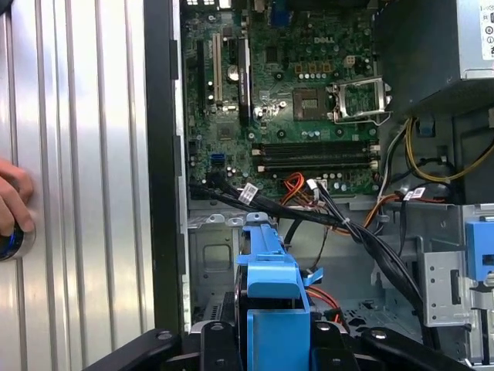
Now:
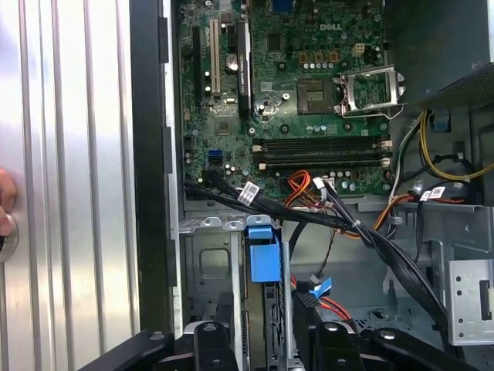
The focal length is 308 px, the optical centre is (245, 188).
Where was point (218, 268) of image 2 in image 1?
[220, 262]
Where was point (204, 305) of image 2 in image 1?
[207, 297]
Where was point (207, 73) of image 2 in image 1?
[210, 83]
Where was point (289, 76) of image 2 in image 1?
[286, 85]
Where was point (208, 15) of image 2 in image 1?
[210, 29]
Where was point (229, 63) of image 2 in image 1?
[230, 74]
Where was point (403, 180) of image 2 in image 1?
[391, 181]
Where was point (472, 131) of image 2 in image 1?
[455, 136]
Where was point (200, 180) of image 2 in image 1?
[204, 181]
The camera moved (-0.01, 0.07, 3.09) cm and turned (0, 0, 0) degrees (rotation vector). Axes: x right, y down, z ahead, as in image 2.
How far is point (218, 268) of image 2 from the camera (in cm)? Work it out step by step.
In image 1: (220, 262)
Lens distortion: small
With the camera's turn undone = (220, 262) rotated by (0, 0, 0) degrees = (220, 262)
Disparity in y = 262 - 268 = -6 px, too small to triangulate
Depth ≈ 37.3 cm
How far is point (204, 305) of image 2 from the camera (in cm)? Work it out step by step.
In image 1: (207, 297)
Lens distortion: small
With the camera's turn undone = (207, 297) rotated by (0, 0, 0) degrees = (207, 297)
Disparity in y = 297 - 305 = -8 px, too small to triangulate
Depth ≈ 37.0 cm
